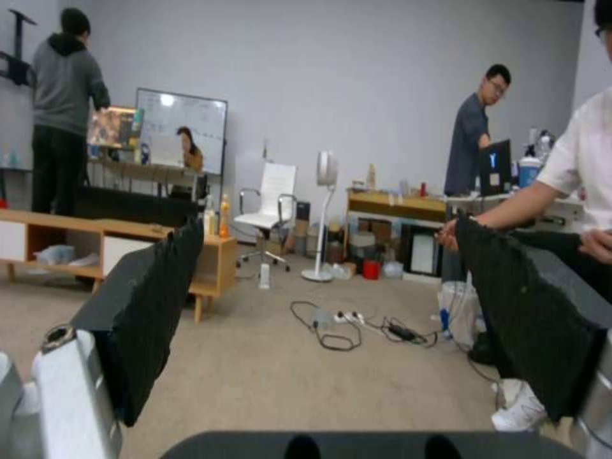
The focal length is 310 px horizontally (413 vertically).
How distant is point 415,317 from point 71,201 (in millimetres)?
3013

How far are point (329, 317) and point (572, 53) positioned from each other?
16.383 feet

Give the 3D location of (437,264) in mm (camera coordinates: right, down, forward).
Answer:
(1575, 329, 3788)

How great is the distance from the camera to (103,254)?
75.58 inches

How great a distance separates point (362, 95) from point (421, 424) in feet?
13.520

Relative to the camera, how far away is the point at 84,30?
2.652m

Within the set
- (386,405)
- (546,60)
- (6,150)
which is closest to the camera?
(386,405)

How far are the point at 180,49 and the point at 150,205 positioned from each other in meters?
3.624

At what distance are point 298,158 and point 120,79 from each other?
3124mm

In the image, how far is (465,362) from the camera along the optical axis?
1810 millimetres

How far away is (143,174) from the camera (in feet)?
10.913

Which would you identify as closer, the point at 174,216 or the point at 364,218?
the point at 174,216

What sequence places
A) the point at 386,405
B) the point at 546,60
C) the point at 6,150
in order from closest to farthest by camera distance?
the point at 386,405
the point at 6,150
the point at 546,60

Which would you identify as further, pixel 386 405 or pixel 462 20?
pixel 462 20

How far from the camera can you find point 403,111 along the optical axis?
15.434 feet

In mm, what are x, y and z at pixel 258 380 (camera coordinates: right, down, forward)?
(-220, 510, 1387)

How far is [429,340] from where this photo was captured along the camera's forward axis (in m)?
2.065

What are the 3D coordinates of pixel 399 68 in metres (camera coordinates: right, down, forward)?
(1.379, -1.806, 4.680)

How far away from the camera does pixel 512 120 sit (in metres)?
4.604

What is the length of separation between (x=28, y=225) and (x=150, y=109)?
346.9cm

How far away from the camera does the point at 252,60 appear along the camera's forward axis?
488.5cm

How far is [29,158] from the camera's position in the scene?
12.424ft

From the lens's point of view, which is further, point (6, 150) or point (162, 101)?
point (162, 101)
